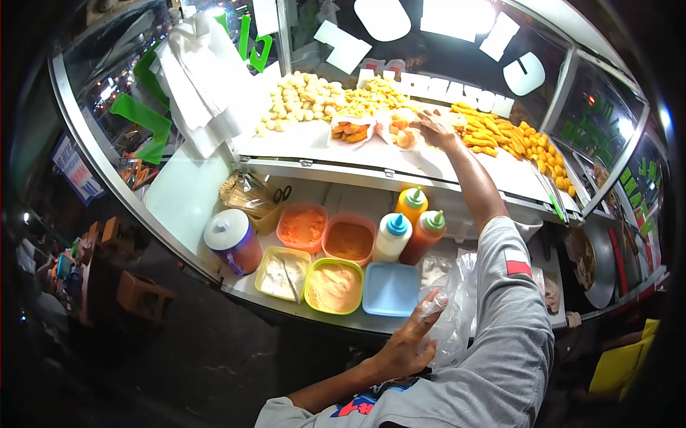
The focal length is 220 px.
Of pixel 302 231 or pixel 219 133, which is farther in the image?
pixel 302 231

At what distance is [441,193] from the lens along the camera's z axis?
0.558m

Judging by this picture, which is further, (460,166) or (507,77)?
(507,77)

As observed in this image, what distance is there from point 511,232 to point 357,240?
0.402 m

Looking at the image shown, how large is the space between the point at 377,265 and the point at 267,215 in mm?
327

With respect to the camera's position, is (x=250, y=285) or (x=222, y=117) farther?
(x=250, y=285)

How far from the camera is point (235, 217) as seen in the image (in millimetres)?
493

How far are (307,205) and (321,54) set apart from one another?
1004 mm

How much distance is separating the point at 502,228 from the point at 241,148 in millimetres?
662

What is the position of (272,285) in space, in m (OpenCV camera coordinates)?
(-0.178, 0.177, 0.530)

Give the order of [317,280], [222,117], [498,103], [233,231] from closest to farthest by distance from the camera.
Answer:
[222,117] < [233,231] < [317,280] < [498,103]

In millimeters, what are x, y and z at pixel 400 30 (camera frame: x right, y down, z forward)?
(208, -649, 533)

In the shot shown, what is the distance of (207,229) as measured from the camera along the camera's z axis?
0.476m

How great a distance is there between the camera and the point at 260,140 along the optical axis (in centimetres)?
62.1

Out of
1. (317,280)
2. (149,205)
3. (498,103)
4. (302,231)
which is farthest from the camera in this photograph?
(498,103)

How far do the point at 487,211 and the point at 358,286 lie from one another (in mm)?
339

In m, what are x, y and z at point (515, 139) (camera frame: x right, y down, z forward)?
(0.659, -0.293, 0.595)

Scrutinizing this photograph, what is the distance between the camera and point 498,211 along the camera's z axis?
0.290 metres

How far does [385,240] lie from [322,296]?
8.01 inches

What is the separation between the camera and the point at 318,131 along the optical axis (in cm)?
64.2

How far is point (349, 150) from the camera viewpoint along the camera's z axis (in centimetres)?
55.7

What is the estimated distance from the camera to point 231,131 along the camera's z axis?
44.3 cm

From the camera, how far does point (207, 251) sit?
506 mm
